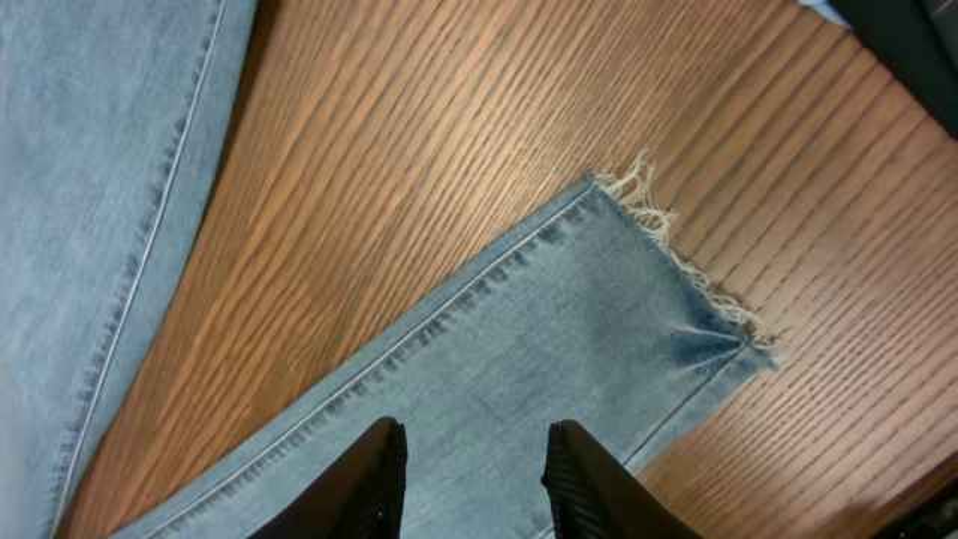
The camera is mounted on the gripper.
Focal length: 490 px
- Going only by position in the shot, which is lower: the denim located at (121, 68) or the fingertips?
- In the shot, the fingertips appear lower than the denim located at (121, 68).
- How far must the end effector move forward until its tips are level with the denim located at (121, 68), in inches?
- Around 9 in to go.
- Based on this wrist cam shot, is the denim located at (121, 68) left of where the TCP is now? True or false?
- true
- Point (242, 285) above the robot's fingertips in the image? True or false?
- True.
